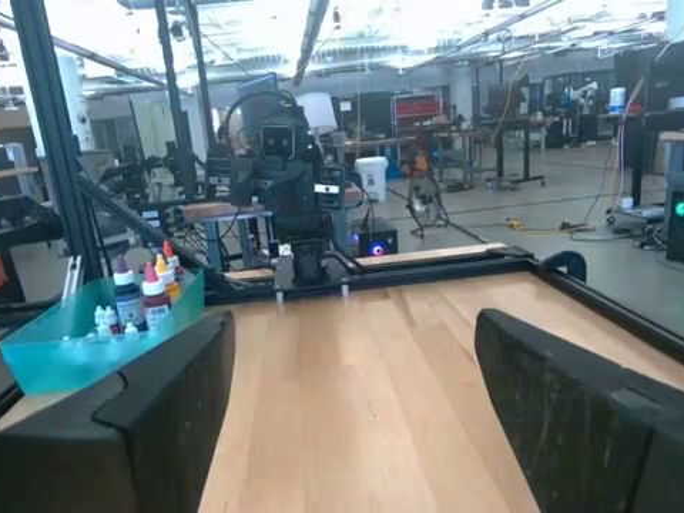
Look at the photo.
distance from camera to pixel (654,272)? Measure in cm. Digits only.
307.1
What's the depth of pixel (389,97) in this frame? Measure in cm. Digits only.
498.3
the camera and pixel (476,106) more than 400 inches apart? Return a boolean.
false
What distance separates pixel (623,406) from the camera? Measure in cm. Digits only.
6.5
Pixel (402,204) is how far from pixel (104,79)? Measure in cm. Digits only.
318.2
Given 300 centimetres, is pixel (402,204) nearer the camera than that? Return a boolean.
false
